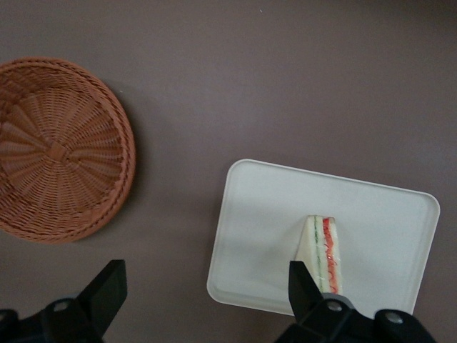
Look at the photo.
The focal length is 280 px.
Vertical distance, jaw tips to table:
32.5 centimeters
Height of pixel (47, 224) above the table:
3.1 centimeters
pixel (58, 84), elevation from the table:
1.8 centimeters
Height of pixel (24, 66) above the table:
5.0 centimeters
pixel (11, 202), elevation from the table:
2.3 centimeters
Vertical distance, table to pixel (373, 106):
0.0 centimeters
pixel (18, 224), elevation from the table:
4.2 centimeters
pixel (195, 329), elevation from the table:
0.0 centimeters
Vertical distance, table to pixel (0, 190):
2.2 centimeters
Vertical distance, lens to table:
48.2 centimeters
